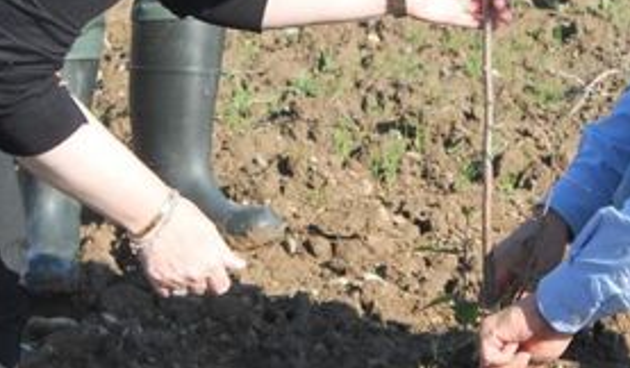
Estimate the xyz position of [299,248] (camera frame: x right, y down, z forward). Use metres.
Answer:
(-0.04, 0.16, 5.07)

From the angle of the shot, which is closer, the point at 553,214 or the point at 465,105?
the point at 553,214

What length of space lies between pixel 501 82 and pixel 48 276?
1682 millimetres

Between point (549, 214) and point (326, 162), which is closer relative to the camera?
point (549, 214)

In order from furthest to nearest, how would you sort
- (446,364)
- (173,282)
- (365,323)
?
(365,323), (446,364), (173,282)

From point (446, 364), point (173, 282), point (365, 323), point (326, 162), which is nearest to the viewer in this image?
point (173, 282)

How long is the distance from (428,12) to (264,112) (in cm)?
235

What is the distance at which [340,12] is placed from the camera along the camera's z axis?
11.6ft

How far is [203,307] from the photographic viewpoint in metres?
4.77

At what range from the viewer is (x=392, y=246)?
16.5 ft

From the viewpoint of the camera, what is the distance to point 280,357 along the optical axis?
4.54 m

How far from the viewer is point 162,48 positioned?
16.5 ft

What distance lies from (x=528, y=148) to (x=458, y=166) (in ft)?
0.62

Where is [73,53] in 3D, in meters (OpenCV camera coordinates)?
(-0.55, -0.30, 4.79)

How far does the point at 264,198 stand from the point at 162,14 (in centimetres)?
60

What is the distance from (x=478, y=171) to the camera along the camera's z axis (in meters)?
5.38

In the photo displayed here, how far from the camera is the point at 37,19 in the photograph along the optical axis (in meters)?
2.72

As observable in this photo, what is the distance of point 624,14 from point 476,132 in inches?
35.7

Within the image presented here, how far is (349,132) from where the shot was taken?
5.65 meters

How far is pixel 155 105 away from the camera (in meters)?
5.08

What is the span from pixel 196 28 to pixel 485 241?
4.81ft

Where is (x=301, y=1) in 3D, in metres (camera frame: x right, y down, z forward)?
(-0.02, -0.31, 3.50)

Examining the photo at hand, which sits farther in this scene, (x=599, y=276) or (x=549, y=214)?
(x=549, y=214)
